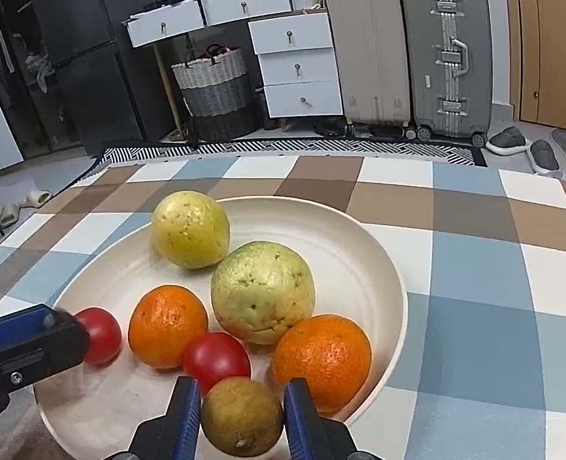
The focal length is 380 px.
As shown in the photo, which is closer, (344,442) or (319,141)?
(344,442)

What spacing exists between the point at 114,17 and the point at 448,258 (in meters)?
2.05

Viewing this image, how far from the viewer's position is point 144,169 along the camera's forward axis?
439 mm

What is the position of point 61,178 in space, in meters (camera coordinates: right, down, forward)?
(-1.342, -0.372, 2.053)

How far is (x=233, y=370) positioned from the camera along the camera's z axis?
0.480ft

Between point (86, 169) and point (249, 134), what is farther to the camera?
point (86, 169)

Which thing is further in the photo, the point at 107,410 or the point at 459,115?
the point at 459,115

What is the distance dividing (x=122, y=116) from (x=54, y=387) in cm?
208.0

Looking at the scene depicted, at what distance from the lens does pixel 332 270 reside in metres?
0.22

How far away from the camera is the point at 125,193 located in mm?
388

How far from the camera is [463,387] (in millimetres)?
149

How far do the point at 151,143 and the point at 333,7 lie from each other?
4.063ft

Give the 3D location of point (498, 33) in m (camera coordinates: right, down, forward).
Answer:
(1.105, -1.048, 1.525)

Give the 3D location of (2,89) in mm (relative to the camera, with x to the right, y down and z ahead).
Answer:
(-2007, -1170, 2130)

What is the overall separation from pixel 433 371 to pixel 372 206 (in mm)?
150

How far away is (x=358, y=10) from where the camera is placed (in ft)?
4.34

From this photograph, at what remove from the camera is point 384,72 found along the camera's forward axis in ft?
4.75

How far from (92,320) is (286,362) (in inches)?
4.26

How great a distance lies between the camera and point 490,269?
21.0 centimetres

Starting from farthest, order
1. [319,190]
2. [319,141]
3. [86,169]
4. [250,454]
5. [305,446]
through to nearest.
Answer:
1. [86,169]
2. [319,141]
3. [319,190]
4. [250,454]
5. [305,446]

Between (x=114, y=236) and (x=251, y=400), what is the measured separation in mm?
254

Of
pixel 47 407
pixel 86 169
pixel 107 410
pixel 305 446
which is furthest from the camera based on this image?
pixel 86 169

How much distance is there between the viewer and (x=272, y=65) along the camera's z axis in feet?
5.21
